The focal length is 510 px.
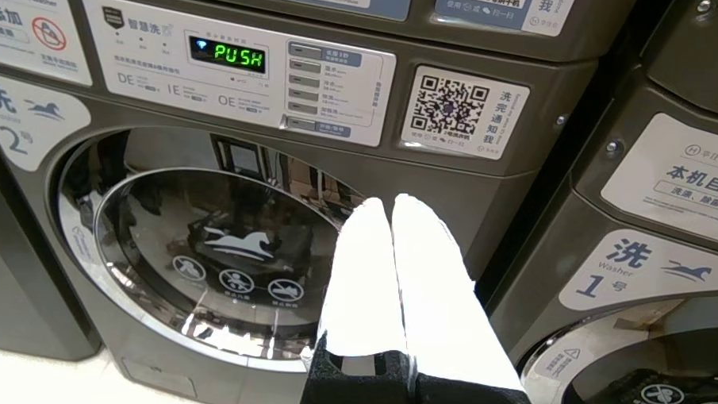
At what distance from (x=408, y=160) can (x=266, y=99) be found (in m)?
0.153

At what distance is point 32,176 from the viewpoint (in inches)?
26.11

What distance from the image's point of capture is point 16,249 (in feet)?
2.827

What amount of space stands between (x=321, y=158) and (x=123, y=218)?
1.095ft

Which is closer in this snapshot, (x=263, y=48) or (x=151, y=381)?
(x=263, y=48)

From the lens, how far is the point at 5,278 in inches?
35.95

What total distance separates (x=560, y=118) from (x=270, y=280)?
45.1 cm

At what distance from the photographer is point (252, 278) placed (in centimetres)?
75.3

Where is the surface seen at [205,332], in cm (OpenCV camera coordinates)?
(-26.1, 22.2, 86.5)

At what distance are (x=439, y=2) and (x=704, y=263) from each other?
14.61 inches

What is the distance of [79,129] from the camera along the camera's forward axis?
57.5 centimetres

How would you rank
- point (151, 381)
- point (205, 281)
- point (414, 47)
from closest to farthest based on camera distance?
point (414, 47) → point (205, 281) → point (151, 381)

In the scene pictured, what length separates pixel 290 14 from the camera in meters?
0.432

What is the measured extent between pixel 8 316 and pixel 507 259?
984 mm

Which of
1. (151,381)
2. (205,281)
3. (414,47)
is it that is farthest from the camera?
(151,381)

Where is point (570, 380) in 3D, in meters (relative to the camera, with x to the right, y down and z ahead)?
(0.302, 0.254, 0.726)

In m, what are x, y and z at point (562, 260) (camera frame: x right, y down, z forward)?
(0.230, 0.067, 0.586)

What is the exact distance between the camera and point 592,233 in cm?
54.1

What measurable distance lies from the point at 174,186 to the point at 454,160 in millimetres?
345

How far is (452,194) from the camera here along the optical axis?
0.561 meters

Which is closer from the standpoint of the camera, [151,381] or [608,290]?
[608,290]

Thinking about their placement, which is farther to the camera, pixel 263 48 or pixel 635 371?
pixel 635 371

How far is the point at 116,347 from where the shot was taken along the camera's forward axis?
3.340 feet
